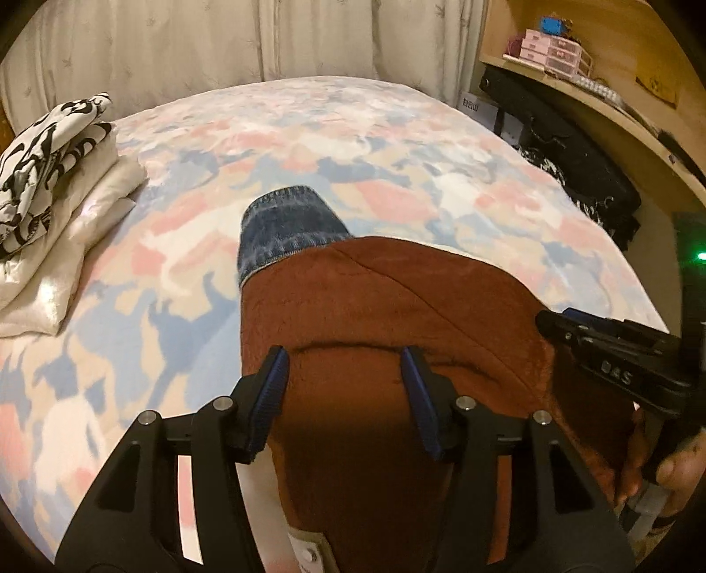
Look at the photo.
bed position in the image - (398, 145)
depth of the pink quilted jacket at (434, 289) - not in frame
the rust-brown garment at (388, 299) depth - 0.150 m
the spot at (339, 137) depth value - 0.459 m
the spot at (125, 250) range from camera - 0.251 m
